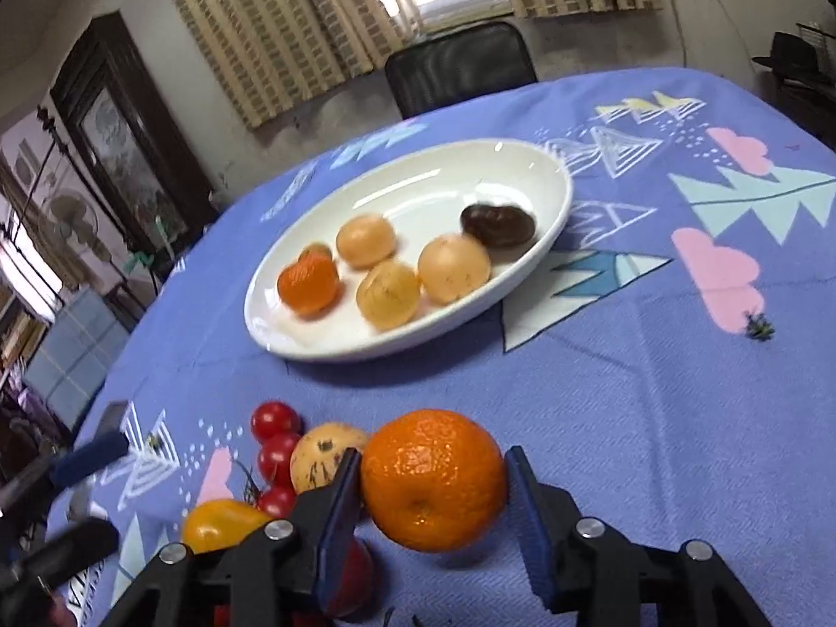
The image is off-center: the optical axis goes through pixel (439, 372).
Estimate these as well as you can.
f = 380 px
Query: Tell me the x, y and z of the mandarin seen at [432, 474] as seen from the camera, in millimeters, with x right, y up, z backward.
Result: (-1, -31, -100)
